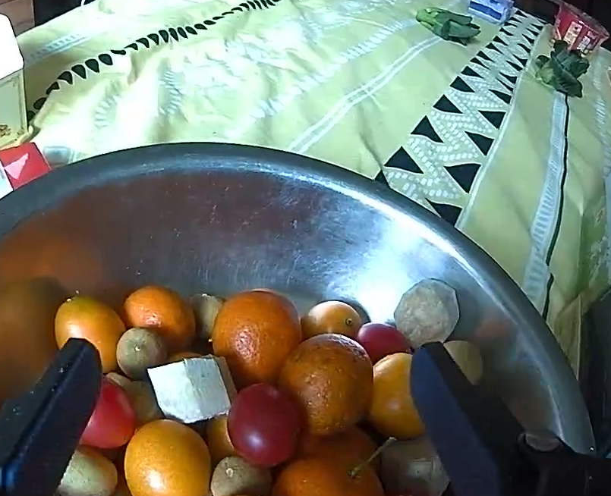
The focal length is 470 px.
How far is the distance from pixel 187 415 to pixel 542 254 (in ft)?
1.049

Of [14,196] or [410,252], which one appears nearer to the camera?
[14,196]

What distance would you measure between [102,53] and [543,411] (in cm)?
48.7

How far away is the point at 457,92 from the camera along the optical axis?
0.545 metres

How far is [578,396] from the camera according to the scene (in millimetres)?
191

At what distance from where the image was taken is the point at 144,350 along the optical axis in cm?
18.7

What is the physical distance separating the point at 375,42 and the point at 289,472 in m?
0.582

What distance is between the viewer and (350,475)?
14.8 cm

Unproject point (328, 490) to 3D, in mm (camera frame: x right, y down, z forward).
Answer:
(9, 82, 142)

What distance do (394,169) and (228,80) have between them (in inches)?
7.52

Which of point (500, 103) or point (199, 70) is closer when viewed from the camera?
point (199, 70)

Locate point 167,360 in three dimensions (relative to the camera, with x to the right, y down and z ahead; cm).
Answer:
(-6.0, 5.0, 19.4)

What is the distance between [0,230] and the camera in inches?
6.46

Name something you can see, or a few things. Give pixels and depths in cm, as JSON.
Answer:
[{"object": "yellow bedspread", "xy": [299, 59], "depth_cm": 51.4}, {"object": "fruit-filled steel bowl", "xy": [185, 203], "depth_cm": 23.3}, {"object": "oranges", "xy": [253, 332], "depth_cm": 18.8}, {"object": "metal bowl", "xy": [231, 203], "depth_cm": 24.5}]

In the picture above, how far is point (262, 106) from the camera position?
1.373 ft

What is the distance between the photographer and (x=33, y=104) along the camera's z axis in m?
0.350

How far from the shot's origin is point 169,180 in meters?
0.225

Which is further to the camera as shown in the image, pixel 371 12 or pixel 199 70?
pixel 371 12
